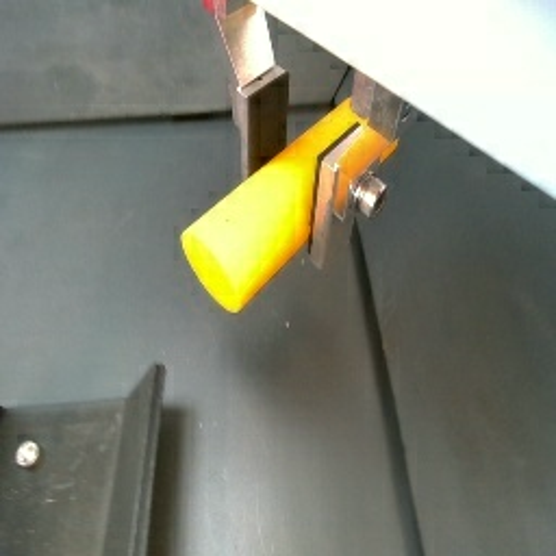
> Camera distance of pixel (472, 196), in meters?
0.181 m.
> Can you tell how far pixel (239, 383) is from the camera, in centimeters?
20.1 cm.
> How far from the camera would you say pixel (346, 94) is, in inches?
11.8 in.
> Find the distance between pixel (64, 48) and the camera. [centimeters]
30.3 cm.
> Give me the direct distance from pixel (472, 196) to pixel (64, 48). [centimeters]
34.2 cm.
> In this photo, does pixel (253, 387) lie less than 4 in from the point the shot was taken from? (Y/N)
N.
